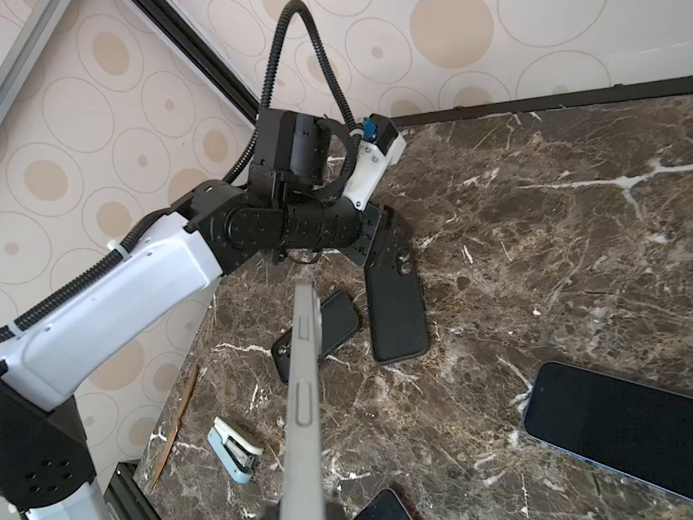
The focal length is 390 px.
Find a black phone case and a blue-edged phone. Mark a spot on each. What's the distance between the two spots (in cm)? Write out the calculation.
Black phone case: pixel (397, 313), depth: about 50.0 cm
Blue-edged phone: pixel (644, 436), depth: about 31.0 cm
Gap across the image: about 17.7 cm
Depth gap = 50.0 - 31.0 = 19.0 cm
Distance = sqrt(gap across the image^2 + depth gap^2) = sqrt(17.7^2 + 19.0^2) = 26.0 cm
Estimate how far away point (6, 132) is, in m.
0.566
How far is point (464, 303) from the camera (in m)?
0.451
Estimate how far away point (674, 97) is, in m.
0.388
